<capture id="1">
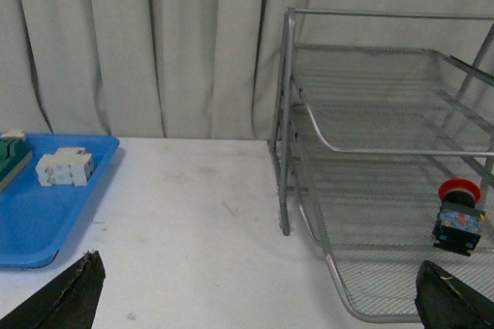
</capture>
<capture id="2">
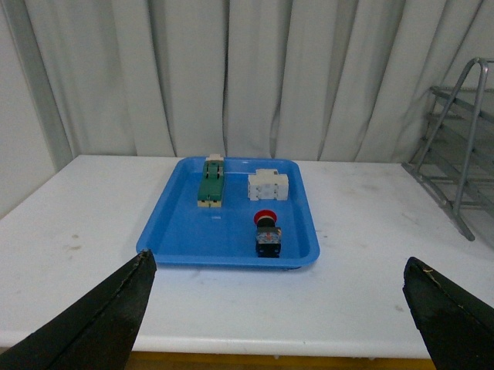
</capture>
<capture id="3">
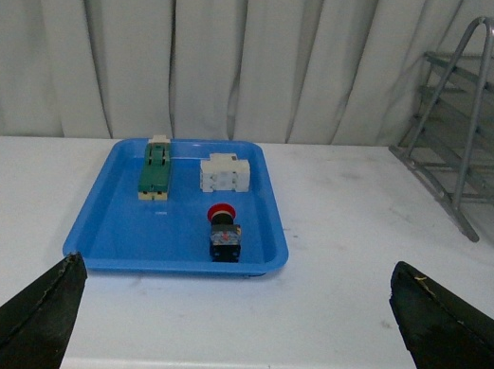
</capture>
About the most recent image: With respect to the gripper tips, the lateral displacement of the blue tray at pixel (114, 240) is 11.9 cm left.
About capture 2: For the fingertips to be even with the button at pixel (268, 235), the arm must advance 28.4 cm.
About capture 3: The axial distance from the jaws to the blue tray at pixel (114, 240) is 31.4 cm.
